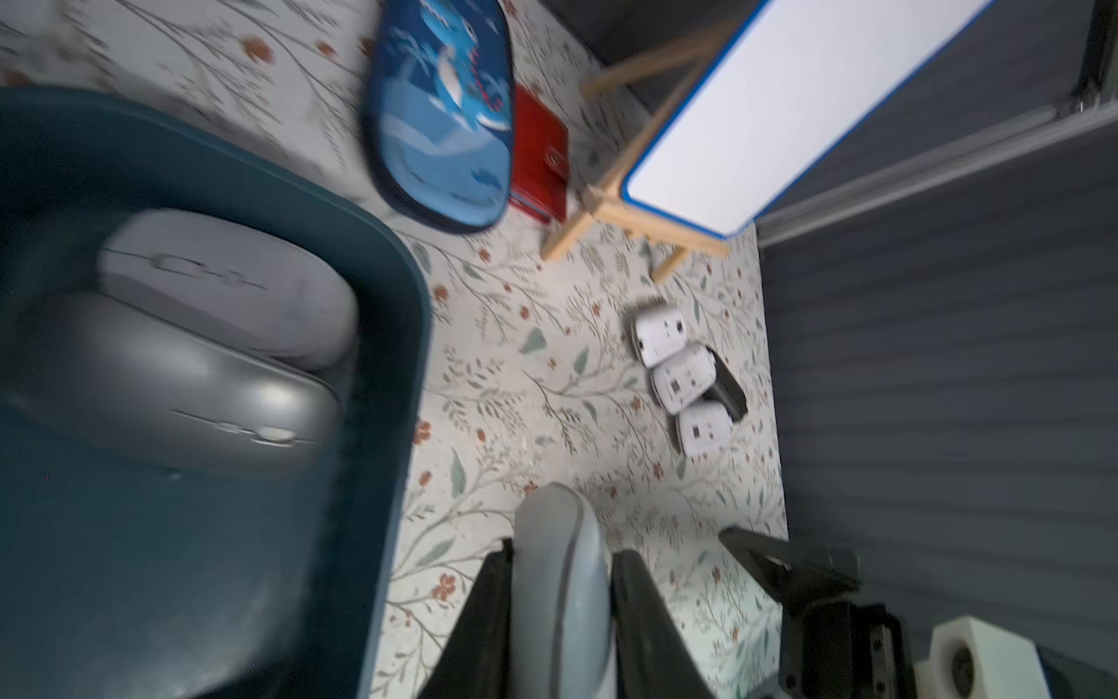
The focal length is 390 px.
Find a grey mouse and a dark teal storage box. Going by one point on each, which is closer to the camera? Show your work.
Grey mouse: pixel (118, 377), depth ≈ 14.2 cm
Dark teal storage box: pixel (192, 583), depth ≈ 17.4 cm
Compare the depths: 14.2 < 17.4
Closer to the camera: grey mouse
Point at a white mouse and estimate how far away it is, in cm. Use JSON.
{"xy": [200, 270], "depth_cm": 17.5}
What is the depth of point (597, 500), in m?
0.359
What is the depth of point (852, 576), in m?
0.230
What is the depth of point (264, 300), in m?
0.186
